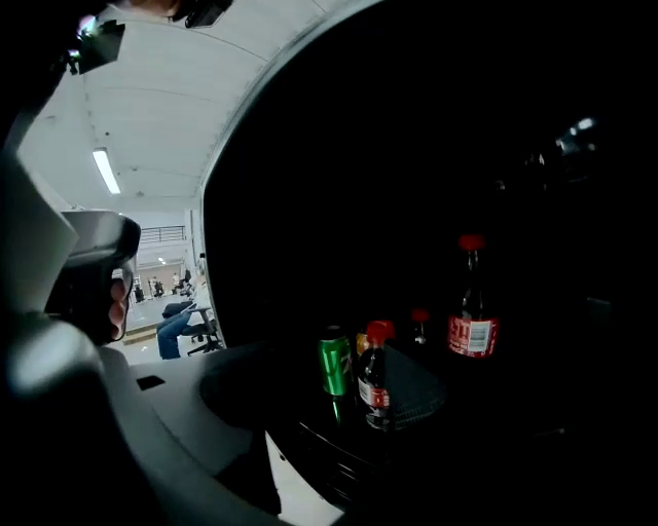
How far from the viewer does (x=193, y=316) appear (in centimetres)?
119.1

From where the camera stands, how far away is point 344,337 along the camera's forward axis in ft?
0.71

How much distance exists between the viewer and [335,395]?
0.21 meters

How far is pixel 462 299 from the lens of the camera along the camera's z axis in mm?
125

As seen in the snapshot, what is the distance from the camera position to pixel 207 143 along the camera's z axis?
5.155 feet

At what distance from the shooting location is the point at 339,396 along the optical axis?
212mm

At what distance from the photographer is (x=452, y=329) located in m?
0.13
